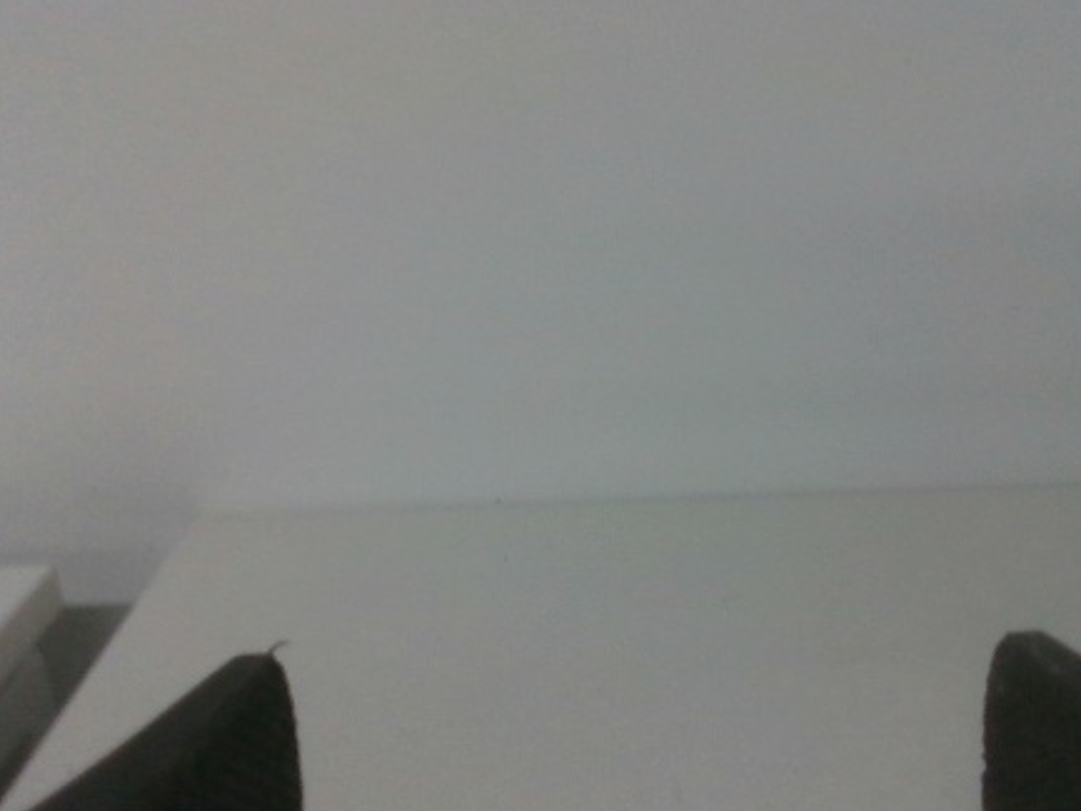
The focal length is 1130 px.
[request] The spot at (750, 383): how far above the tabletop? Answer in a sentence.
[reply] The spot at (750, 383) is 7.0 centimeters above the tabletop.
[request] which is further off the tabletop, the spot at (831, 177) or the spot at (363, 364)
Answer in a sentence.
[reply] The one that's higher is the spot at (831, 177).
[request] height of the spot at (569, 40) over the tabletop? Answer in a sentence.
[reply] Relative to the tabletop, the height of the spot at (569, 40) is 25.6 centimeters.
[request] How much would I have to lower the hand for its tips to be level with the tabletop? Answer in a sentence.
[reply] The tool tip's height over the tabletop is 21.0 centimeters.
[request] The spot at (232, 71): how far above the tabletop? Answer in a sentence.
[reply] Measured up from the tabletop, the spot at (232, 71) is at 24.5 centimeters.
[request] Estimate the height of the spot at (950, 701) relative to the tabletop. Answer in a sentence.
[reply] Measured up from the tabletop, the spot at (950, 701) is at 0.0 centimeters.
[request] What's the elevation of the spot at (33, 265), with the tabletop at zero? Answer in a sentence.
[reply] Relative to the tabletop, the height of the spot at (33, 265) is 15.1 centimeters.
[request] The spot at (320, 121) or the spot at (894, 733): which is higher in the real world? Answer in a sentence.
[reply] Of the spot at (320, 121) and the spot at (894, 733), the spot at (320, 121) is higher.
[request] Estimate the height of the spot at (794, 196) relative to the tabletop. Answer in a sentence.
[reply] Measured up from the tabletop, the spot at (794, 196) is at 17.4 centimeters.
